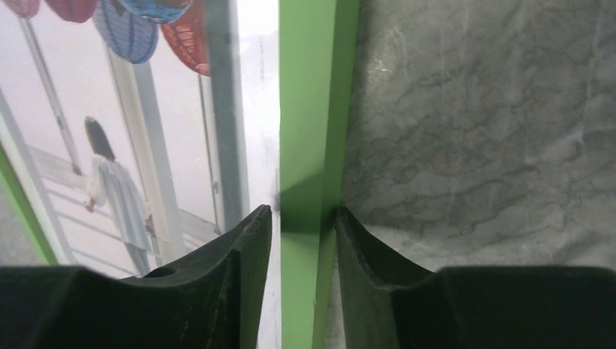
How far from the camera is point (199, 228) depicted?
0.20 metres

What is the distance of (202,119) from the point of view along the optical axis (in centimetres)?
16.2

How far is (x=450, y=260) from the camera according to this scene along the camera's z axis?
136 millimetres

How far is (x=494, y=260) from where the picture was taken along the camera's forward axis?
12.6 cm

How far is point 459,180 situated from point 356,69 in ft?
0.18

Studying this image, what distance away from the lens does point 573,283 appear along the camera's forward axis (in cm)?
3.2

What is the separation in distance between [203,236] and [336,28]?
15.1cm

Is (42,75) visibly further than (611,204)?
Yes

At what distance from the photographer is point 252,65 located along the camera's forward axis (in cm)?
13.4

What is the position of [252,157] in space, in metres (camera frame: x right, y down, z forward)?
(-0.026, -0.008, 0.156)

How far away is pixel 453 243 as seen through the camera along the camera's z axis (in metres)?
0.13

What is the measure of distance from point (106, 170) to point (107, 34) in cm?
9.6

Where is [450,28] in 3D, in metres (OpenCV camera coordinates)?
(0.045, -0.046, 0.099)

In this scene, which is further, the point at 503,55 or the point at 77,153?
the point at 77,153

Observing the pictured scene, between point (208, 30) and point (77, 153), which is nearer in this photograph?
point (208, 30)

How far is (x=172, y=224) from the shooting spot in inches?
8.34

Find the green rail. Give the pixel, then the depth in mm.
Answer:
(306, 105), 114 mm

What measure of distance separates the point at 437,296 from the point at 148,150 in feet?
0.64
